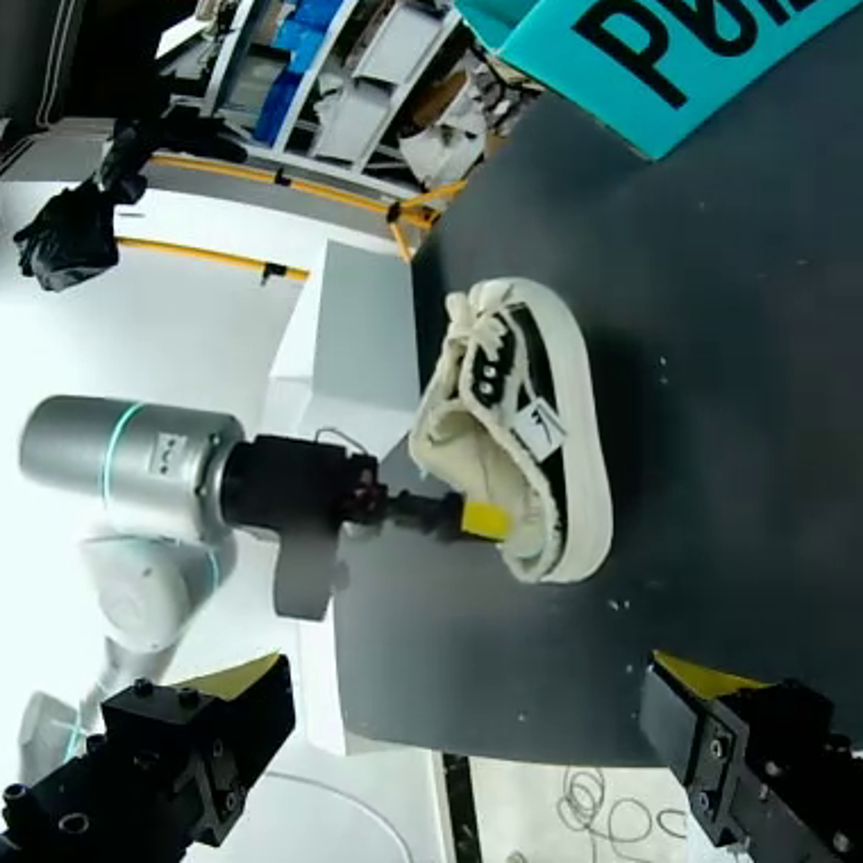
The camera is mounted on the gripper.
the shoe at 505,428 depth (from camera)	298 millimeters.
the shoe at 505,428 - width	135 millimeters.
